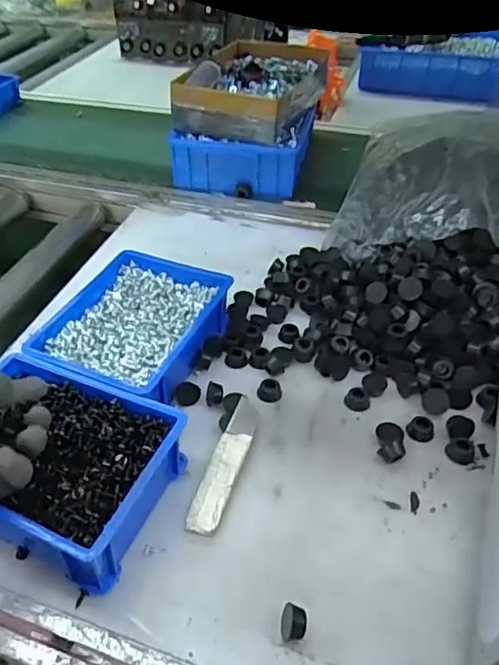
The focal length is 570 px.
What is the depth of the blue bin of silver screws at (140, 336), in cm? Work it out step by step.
Endpoints: (22, 349), (232, 278)
Actual size ≈ 23.8 cm
Size in pixels = √((232 − 22)² + (349 − 278)²) = 222 px
Distance = focal length × actual size / size in pixels = 570 × 23.8 / 222 = 61.1 cm
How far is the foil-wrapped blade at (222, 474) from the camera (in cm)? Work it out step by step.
Endpoints: (250, 401), (197, 533)
Actual size ≈ 12.7 cm
Size in pixels = √((250 − 197)² + (533 − 401)²) = 142 px
Distance = focal length × actual size / size in pixels = 570 × 12.7 / 142 = 51.0 cm
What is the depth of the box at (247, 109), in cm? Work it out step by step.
Endpoints: (170, 90), (324, 90)
Actual size ≈ 24.1 cm
Size in pixels = 324 − 170 = 154 px
Distance = focal length × actual size / size in pixels = 570 × 24.1 / 154 = 89.2 cm
